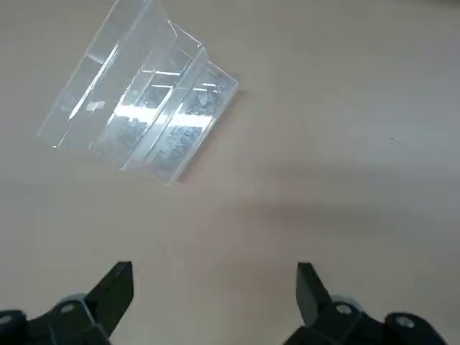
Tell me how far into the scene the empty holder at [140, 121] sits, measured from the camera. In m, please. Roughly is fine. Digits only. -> 0.46
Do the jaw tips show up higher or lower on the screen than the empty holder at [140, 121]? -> lower
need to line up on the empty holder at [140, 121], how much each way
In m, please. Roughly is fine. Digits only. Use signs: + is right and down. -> -0.15, -0.10
